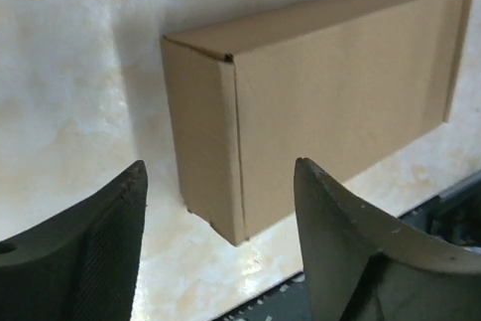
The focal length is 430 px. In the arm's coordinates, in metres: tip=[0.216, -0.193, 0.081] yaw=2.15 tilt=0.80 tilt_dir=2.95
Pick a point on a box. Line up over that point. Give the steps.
Box: pixel (316, 80)
Spot straight below the gripper: (136, 113)
Gap right in the picture ≈ 0.066 m
Gap up in the picture ≈ 0.018 m
Picture right, in the arm's axes = (cos(yaw), sin(yaw)) = (cos(2.15), sin(2.15)) = (-0.547, 0.837)
Picture up, in the arm's axes = (-sin(yaw), cos(yaw)) = (-0.837, -0.547)
Move = gap right × picture right + gap up × picture up = 0.066 × (-0.547, 0.837) + 0.018 × (-0.837, -0.547) = (-0.051, 0.045) m
Target = tip + move = (0.216, -0.193) + (-0.051, 0.045) = (0.165, -0.148) m
Length of the move = √((-0.051)² + 0.045²) = 0.068 m
Lined up to begin with (within 0.02 m)? 0.068 ≥ 0.02, so no
